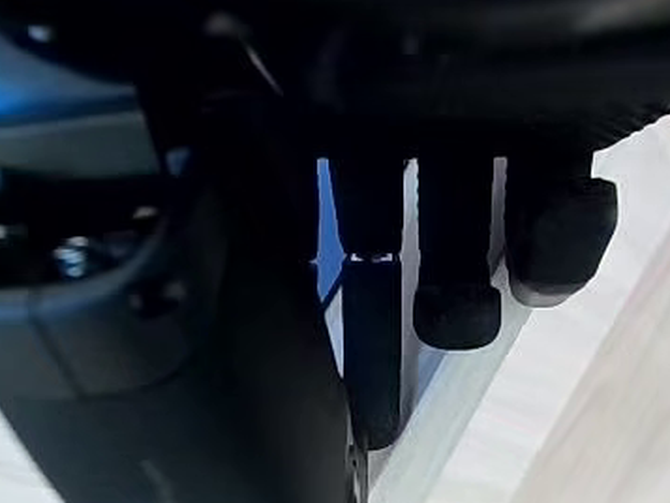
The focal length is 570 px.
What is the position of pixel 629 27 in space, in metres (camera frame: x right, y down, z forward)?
(0.025, -0.019, 0.048)

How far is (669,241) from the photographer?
454 millimetres

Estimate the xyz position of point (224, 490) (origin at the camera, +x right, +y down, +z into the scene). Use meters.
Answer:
(-0.013, 0.028, 0.066)

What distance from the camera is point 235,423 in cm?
6.4

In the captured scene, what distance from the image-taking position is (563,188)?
9.8 centimetres

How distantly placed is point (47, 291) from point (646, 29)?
5.5 cm

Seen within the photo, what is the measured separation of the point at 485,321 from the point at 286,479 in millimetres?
56

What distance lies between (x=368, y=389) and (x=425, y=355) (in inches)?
0.59

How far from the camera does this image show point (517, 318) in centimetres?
11.9

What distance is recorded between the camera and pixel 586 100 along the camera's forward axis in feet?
0.190

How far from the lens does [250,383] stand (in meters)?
0.064

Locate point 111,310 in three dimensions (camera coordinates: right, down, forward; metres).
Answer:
(-0.019, 0.005, 0.053)

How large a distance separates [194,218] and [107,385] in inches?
0.70

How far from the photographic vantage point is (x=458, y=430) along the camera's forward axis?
12.7cm

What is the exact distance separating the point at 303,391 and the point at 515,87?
4.5 cm

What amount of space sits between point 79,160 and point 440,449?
0.102 metres

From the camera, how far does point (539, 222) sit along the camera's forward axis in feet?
0.328

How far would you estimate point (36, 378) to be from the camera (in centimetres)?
5.5
